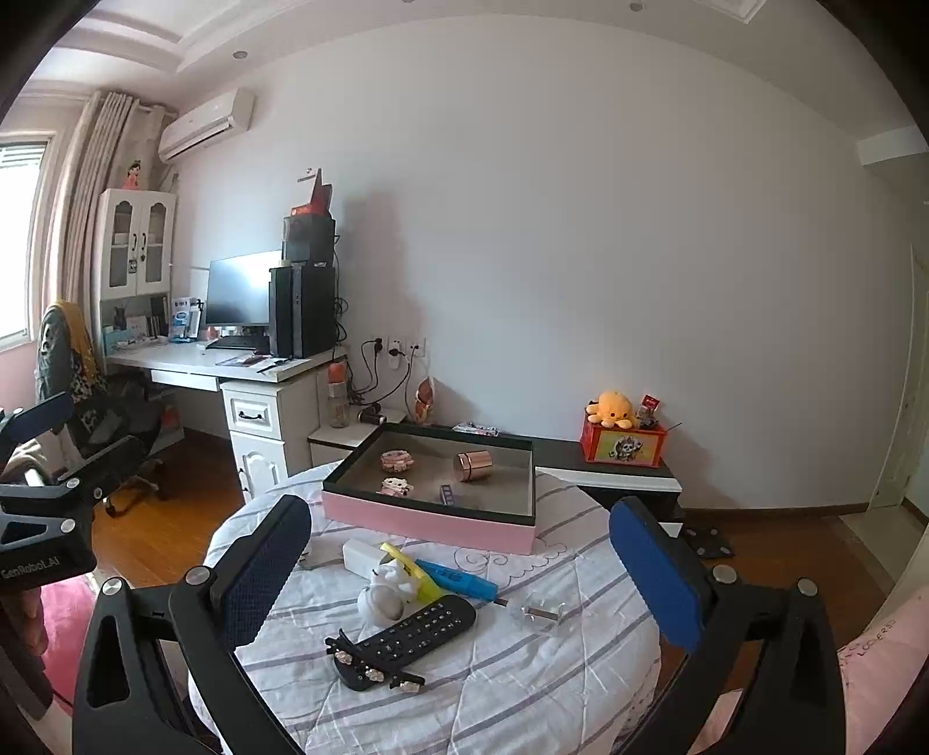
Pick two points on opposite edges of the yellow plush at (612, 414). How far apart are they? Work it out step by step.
True span ~ 13.4 cm
Edge pixels: (612, 391), (612, 427)
Span in pixels = 427 - 391 = 36 px
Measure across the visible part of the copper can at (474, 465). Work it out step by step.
True span ~ 5.8 cm
Edge pixels: (455, 469), (491, 463)
Span in pixels = sqrt((491 - 455)**2 + (469 - 463)**2) = 36 px
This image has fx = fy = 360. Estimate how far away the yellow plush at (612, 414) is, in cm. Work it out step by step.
Distance from the camera = focal length * true span / span in pixels = 360 * 13.4 / 36 = 134.0 cm
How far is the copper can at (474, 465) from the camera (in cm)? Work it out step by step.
Distance from the camera = focal length * true span / span in pixels = 360 * 5.8 / 36 = 58.0 cm
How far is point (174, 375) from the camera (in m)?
1.18
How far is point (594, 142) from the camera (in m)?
1.16
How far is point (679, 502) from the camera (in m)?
1.49
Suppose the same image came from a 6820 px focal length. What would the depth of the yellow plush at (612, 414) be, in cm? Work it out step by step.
Distance from the camera = focal length * true span / span in pixels = 6820 * 13.4 / 36 = 2538.6 cm
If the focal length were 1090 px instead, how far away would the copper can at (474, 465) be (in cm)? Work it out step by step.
Distance from the camera = focal length * true span / span in pixels = 1090 * 5.8 / 36 = 175.6 cm
